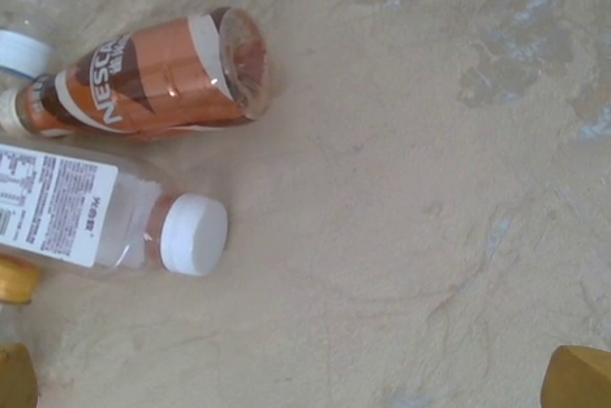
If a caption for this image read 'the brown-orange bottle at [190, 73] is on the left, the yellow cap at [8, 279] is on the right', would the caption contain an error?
Yes
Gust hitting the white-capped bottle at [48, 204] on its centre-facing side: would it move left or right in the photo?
Left
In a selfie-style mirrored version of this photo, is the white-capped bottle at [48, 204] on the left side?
No
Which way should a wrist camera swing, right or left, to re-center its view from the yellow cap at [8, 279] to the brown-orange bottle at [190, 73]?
Right
